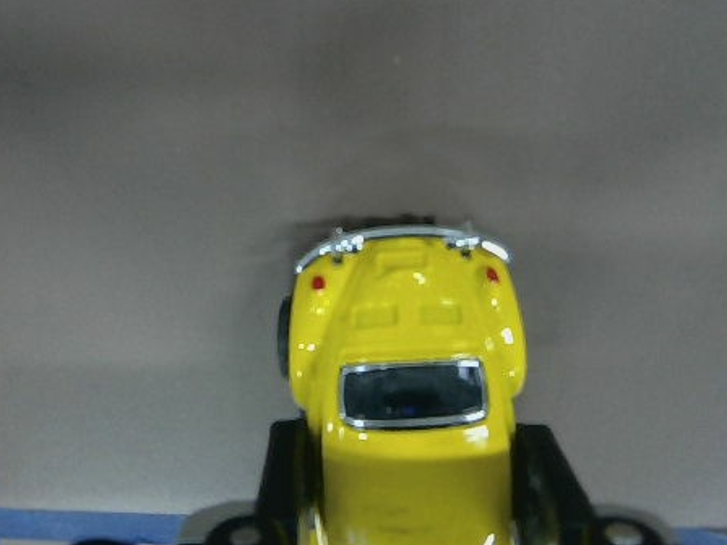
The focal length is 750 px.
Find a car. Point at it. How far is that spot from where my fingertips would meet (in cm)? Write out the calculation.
Where the fingertips would meet: at (408, 468), depth ≈ 16.0 cm
Car: at (401, 375), depth ≈ 13.4 cm
Ahead = object depth - fingertip depth = 13.4 - 16.0 = -2.6 cm
Right of the fingertips ≈ -0.3 cm
Down from the fingertips ≈ -2.6 cm
Total distance = √(ahead² + right² + down²) = √((-2.6)² + (-0.3)² + (-2.6)²) = 3.7 cm
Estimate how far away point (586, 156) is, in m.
0.15
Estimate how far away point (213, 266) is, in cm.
15.8
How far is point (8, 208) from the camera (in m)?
0.15
